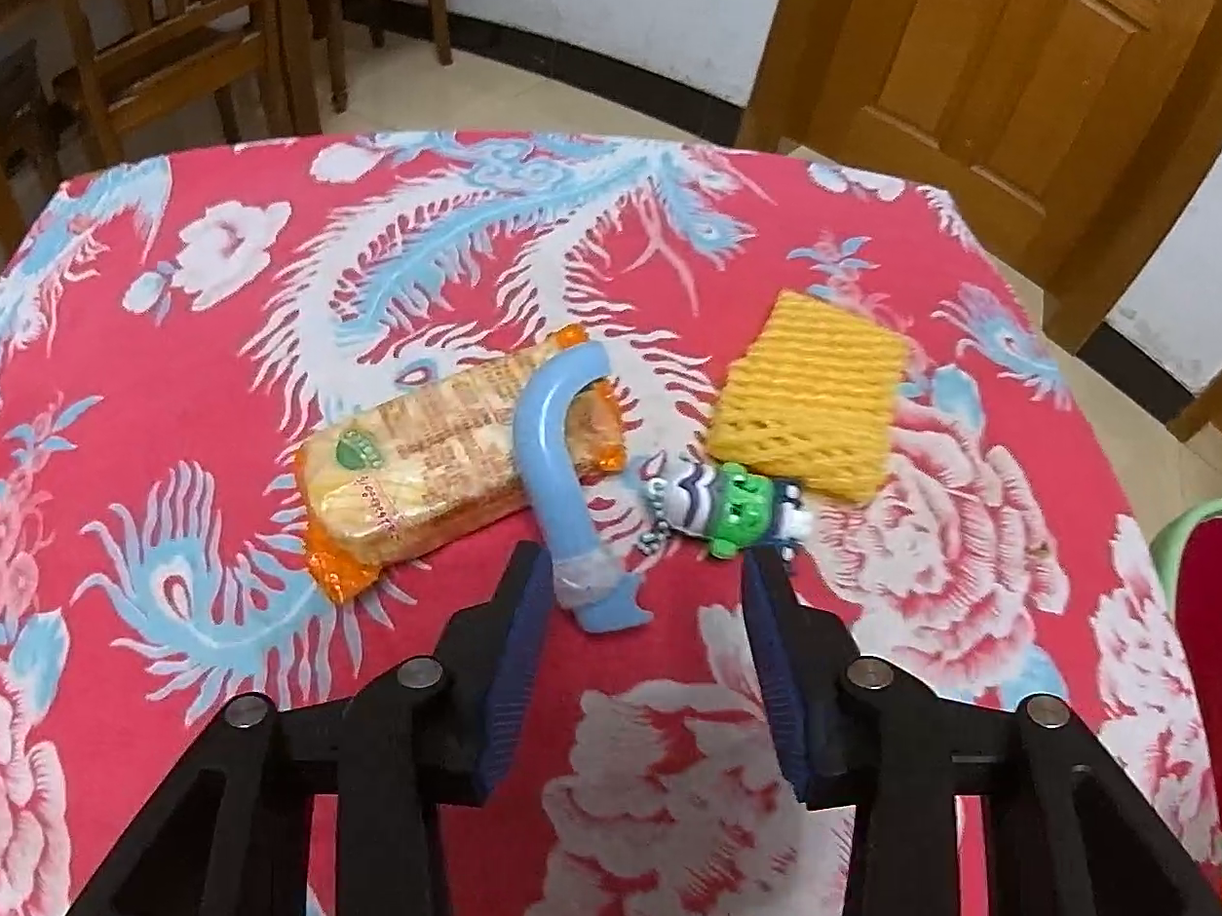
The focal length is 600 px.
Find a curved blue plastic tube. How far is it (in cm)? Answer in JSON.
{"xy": [592, 582], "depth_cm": 13.8}
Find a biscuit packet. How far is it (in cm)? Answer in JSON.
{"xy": [413, 473], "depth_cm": 14.7}
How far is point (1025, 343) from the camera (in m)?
0.268
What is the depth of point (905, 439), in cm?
21.2
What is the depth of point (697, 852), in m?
0.119
